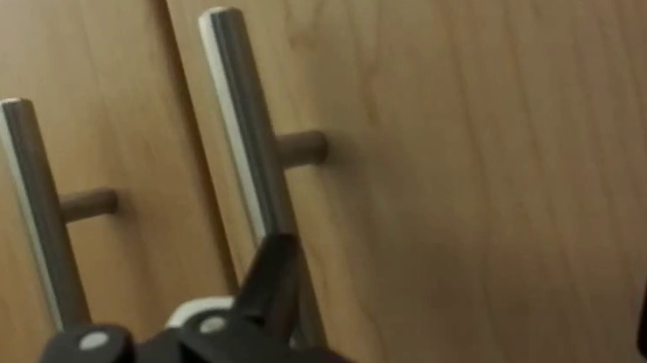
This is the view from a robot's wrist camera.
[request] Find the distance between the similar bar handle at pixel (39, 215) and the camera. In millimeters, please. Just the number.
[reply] 207
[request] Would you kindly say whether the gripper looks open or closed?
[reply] It appears to be open
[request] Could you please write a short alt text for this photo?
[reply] A dark gripper reaches toward a metal bar handle on a light wooden cabinet.
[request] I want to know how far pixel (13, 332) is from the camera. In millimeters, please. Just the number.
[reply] 277
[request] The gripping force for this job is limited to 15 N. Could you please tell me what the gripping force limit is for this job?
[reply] The gripping force limit is 15 N.
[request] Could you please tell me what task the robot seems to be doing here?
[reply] Opening or closing a cabinet door
